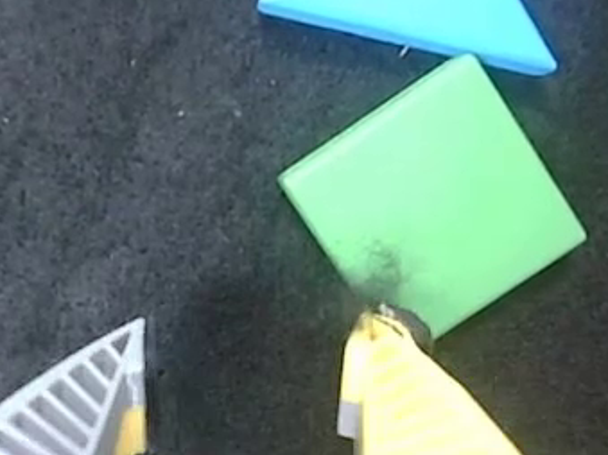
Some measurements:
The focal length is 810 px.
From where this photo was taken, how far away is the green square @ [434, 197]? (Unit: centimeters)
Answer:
Roughly 13.0 centimeters.
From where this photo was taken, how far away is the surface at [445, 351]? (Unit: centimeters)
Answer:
Roughly 14.0 centimeters.
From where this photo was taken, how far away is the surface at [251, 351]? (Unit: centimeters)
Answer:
Roughly 13.5 centimeters.
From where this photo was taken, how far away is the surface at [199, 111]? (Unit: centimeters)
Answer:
Roughly 13.1 centimeters.
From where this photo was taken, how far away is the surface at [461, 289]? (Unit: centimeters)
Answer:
Roughly 13.3 centimeters.
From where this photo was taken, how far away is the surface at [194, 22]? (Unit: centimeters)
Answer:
Roughly 12.9 centimeters.
